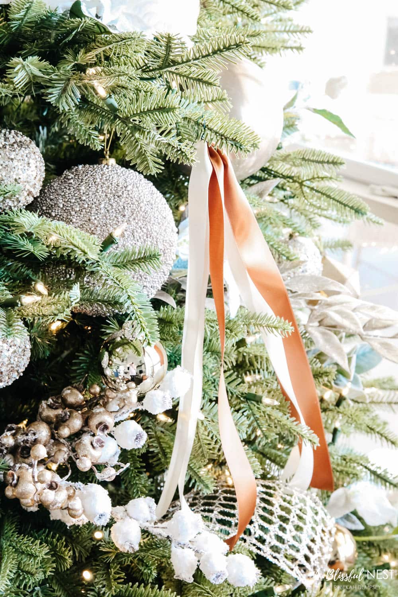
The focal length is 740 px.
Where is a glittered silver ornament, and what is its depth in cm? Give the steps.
Pixel: (114, 209)
Opposite edges: (55, 178), (176, 248)
Span in the image = sqrt((176 - 55)^2 + (248 - 178)^2) = 140 px
True span ≈ 10.8 cm
Depth = focal length * true span / span in the image = 740 * 10.8 / 140 = 57.1 cm
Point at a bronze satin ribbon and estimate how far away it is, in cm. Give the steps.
Pixel: (223, 407)
Opposite edges: (211, 156), (233, 547)
Span in the image = sqrt((233 - 211)^2 + (547 - 156)^2) = 392 px
True span ≈ 31.1 cm
Depth = focal length * true span / span in the image = 740 * 31.1 / 392 = 58.7 cm
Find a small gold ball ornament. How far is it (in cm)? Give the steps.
Pixel: (343, 550)
Opposite edges: (342, 570), (344, 526)
Span in the image = sqrt((344 - 342)^2 + (570 - 526)^2) = 44 px
True span ≈ 4.3 cm
Depth = focal length * true span / span in the image = 740 * 4.3 / 44 = 72.3 cm
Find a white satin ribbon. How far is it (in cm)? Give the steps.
Pixel: (192, 325)
Opposite edges: (159, 516), (204, 143)
Span in the image = sqrt((204 - 159)^2 + (516 - 143)^2) = 376 px
True span ≈ 29.8 cm
Depth = focal length * true span / span in the image = 740 * 29.8 / 376 = 58.6 cm
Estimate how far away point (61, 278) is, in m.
0.551
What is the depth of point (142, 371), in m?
0.569
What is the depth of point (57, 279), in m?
0.547
